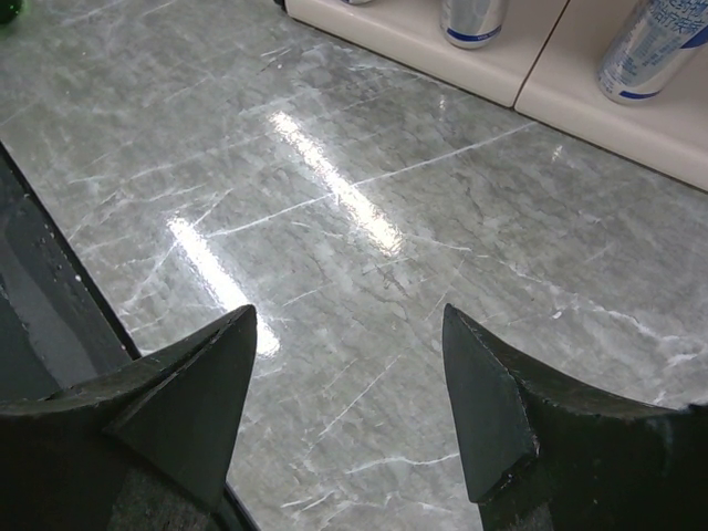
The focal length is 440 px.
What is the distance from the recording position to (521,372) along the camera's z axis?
88 millimetres

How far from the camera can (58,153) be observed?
417 mm

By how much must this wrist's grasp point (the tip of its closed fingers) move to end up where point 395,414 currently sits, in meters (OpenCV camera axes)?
(0.031, 0.097, 0.184)

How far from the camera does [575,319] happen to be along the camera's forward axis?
333 millimetres

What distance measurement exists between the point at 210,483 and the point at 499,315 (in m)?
0.275

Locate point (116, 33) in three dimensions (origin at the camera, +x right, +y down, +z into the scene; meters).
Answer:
(-0.250, -0.234, 0.438)

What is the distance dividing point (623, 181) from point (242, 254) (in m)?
0.321

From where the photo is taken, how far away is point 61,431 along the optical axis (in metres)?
0.055

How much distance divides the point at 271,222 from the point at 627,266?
290 millimetres

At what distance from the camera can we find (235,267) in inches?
14.65

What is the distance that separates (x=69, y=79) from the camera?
0.433 m

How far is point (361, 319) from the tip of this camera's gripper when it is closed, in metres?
0.204

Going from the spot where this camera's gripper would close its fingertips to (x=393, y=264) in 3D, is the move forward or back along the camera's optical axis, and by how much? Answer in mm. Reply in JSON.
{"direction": "forward", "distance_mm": 208}

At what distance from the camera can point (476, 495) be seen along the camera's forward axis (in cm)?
10.1

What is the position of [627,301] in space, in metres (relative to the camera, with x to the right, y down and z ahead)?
(0.204, 0.029, 0.331)

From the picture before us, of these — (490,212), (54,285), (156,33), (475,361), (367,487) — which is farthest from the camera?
(156,33)

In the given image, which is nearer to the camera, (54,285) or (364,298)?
(364,298)

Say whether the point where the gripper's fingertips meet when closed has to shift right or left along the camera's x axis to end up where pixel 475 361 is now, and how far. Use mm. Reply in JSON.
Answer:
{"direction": "right", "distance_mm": 32}

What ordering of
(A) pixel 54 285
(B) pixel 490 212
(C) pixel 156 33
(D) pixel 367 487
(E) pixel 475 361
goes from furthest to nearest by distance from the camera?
(C) pixel 156 33
(A) pixel 54 285
(B) pixel 490 212
(D) pixel 367 487
(E) pixel 475 361

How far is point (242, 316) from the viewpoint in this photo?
0.437ft

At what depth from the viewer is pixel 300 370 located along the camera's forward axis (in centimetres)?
34.8

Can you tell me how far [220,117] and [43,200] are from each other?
186 mm

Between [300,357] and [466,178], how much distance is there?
20.2 cm

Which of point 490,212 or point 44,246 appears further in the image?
point 44,246

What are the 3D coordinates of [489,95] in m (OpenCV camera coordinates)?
(0.108, -0.142, 0.368)

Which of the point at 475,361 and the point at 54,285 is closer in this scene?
the point at 475,361

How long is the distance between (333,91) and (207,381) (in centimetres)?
34.6
